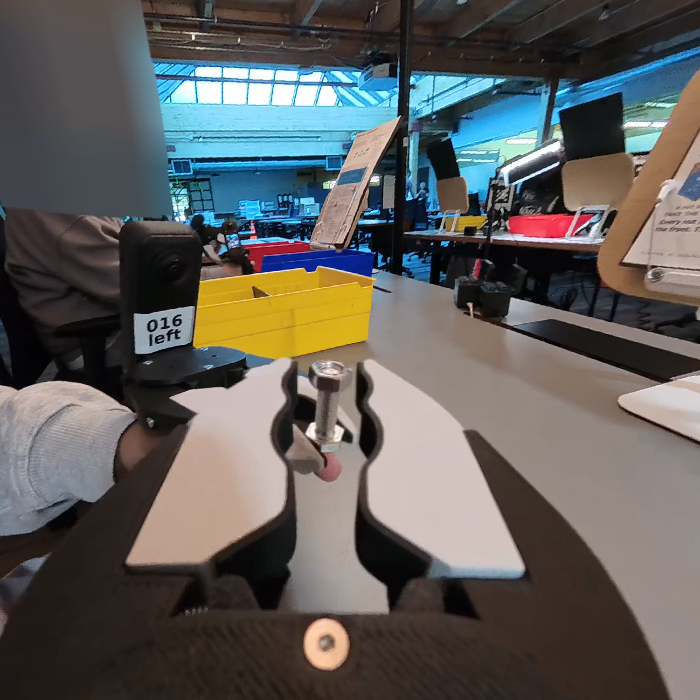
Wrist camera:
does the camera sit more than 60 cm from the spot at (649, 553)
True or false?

false

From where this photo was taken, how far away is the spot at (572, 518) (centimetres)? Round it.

27 cm

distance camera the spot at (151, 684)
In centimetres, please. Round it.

4 cm

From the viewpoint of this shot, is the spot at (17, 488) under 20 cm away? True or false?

false

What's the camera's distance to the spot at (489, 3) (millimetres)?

5386 mm

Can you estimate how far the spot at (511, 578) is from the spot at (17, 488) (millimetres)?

339 mm

